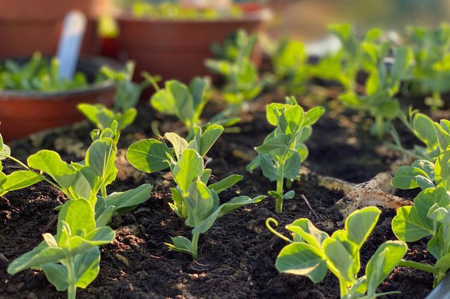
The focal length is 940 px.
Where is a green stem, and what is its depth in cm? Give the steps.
Position in the image: (41, 176)
Opposite edges: (9, 156), (71, 197)
Span in pixels = √((71 - 9)² + (197 - 156)²) = 74 px
Actual span ≈ 4.5 cm
Depth = focal length · actual span / span in pixels = 940 · 4.5 / 74 = 57.2 cm
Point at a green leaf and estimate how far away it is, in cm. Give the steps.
Position in the image: (36, 259)
Opposite edges: (7, 268), (63, 250)
Span in pixels = √((63 - 7)² + (268 - 250)²) = 59 px
Actual span ≈ 3.1 cm
Depth = focal length · actual span / span in pixels = 940 · 3.1 / 59 = 49.4 cm
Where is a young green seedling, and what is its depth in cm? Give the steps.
Position in the image: (189, 182)
Opposite edges: (165, 135), (211, 225)
Span in pixels = √((211 - 165)² + (225 - 135)²) = 101 px
Actual span ≈ 6.2 cm
Depth = focal length · actual span / span in pixels = 940 · 6.2 / 101 = 57.7 cm
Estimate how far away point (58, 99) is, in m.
0.833
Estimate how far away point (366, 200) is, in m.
0.629
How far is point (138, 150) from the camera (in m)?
0.593
